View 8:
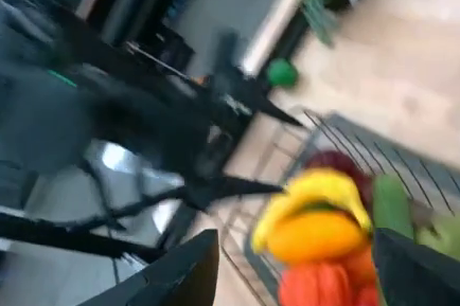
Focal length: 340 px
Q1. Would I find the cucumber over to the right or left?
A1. right

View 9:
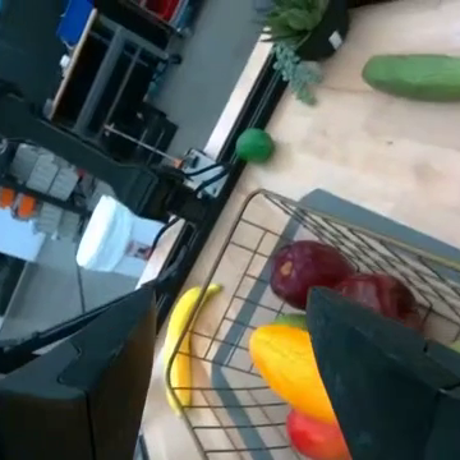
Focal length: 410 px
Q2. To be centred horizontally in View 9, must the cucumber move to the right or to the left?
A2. left

